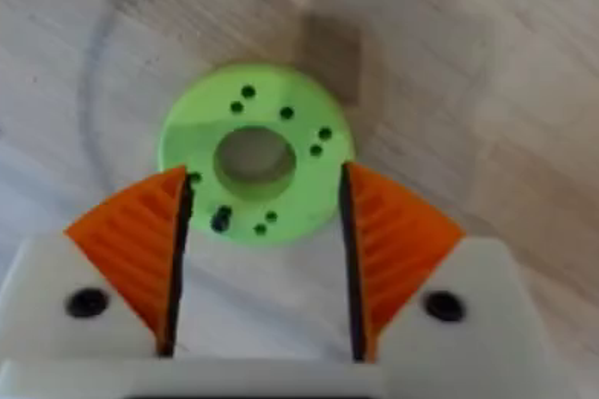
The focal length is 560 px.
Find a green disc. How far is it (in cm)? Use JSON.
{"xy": [254, 107], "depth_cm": 23.8}
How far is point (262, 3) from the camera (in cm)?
24.0
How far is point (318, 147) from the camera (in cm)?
24.7
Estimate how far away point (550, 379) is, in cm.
11.6
